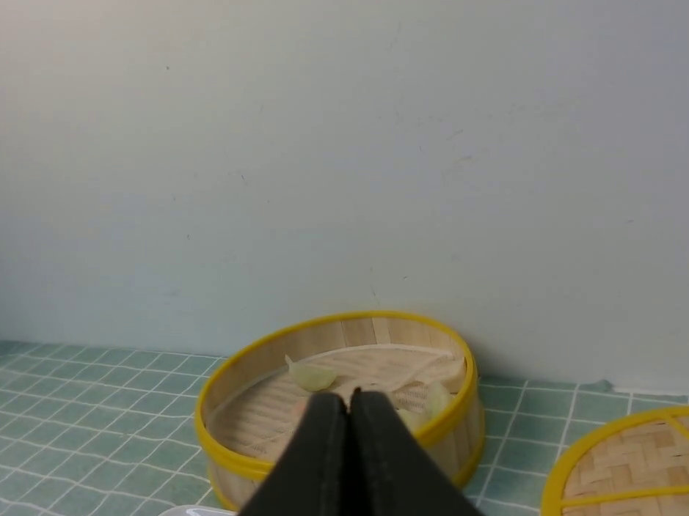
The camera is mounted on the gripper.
Q1. Estimate the true distance between the basket @ column 450, row 425 and the spot at pixel column 417, row 210. Use mm. Answer in JSON.
A1. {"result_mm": 219}

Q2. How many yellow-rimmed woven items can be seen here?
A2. There are two yellow-rimmed woven items.

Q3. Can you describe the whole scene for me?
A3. A round basket with a yellow rim sits on a green surface marked with a grid of pale lines, in front of a plain, light grey wall. Some pale items lie inside it, and part of another woven item with yellow edging shows at the lower right. The dark tips of a gripper poke in from the bottom of the view.

Q4. The spot at pixel column 417, row 210 is how far from the camera? Use mm. Answer in JSON.
A4. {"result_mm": 649}

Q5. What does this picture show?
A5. A dark gripper reaches toward a round, yellow-rimmed basket holding a few pale objects, with part of another woven item to the right.

Q6. Which of the spot at pixel column 62, row 355 or the spot at pixel column 632, row 407 is the shorter distance from the camera? Answer in JSON.
A6. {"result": "spot at pixel column 632, row 407"}

Q7. The basket @ column 450, row 425 is it farther from camera than the spot at pixel column 141, row 390? Answer in JSON.
A7. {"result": false}

